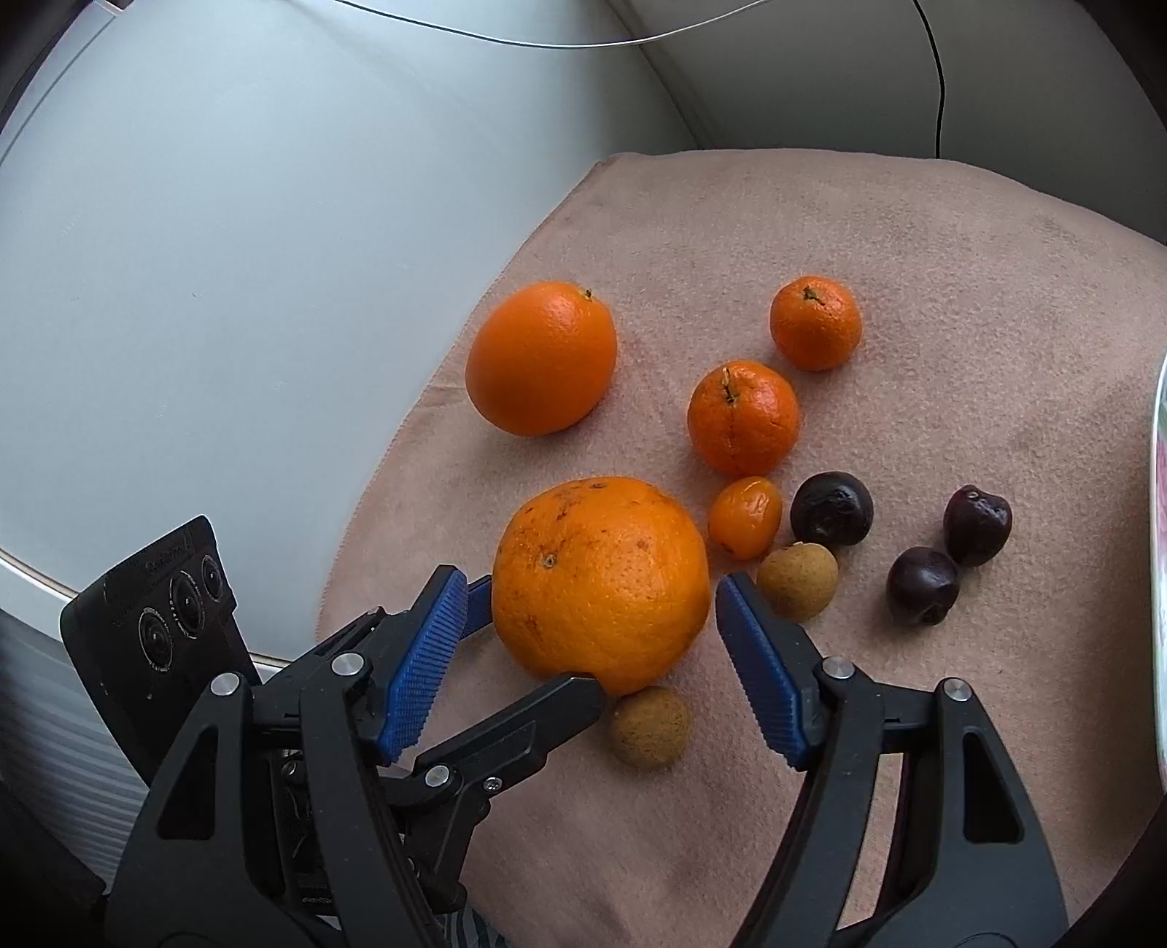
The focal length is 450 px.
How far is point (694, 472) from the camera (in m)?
0.17
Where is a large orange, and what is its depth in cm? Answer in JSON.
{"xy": [540, 360], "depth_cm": 18.2}
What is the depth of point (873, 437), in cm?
13.7
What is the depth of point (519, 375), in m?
0.19
